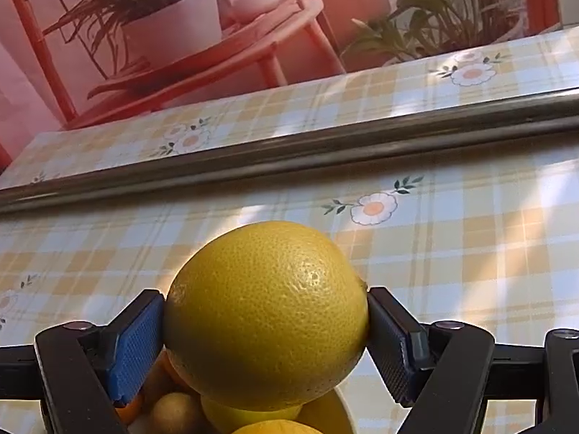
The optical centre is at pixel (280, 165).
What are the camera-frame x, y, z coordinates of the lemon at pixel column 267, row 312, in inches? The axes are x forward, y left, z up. (4.3, 0.0, -1.1)
